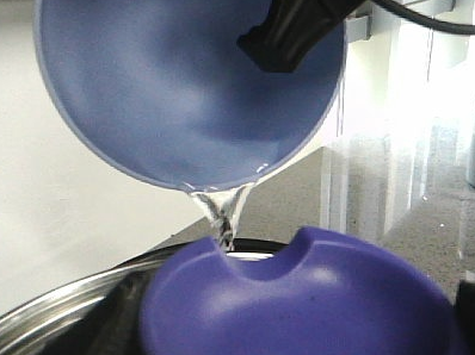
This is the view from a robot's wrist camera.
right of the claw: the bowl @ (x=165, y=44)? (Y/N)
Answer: N
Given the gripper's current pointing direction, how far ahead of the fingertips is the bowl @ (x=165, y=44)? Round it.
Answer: 21 cm
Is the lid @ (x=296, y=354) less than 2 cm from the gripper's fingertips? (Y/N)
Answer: Y
